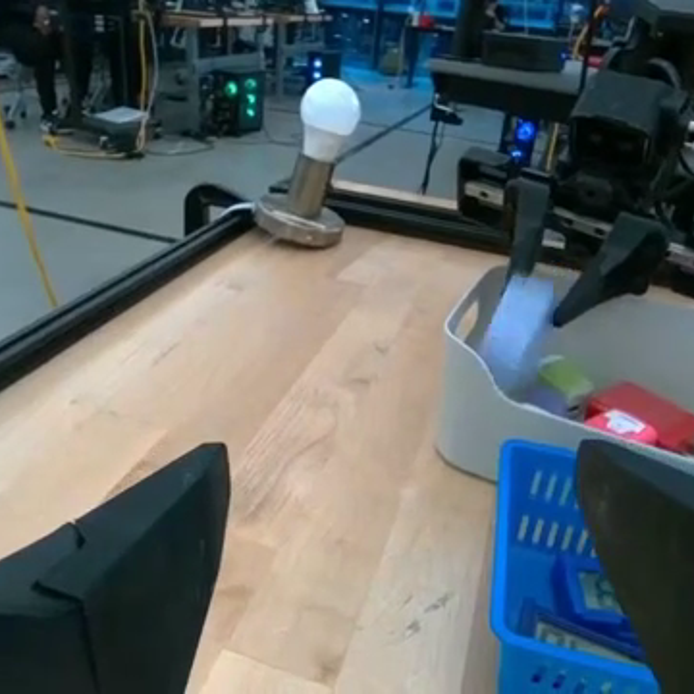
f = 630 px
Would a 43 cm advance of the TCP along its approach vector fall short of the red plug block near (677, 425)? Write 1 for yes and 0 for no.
0

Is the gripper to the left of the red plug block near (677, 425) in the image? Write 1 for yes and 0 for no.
1

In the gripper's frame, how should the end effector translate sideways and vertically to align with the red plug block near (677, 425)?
right by 18.7 cm, down by 10.9 cm

